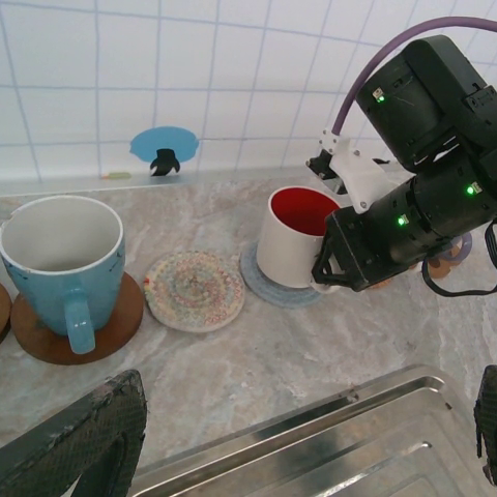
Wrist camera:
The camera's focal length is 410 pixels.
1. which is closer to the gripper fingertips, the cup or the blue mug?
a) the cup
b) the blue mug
b
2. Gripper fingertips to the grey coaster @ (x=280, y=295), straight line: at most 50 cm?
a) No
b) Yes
b
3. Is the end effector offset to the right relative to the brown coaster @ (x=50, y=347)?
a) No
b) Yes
b
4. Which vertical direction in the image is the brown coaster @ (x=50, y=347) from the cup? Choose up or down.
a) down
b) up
a
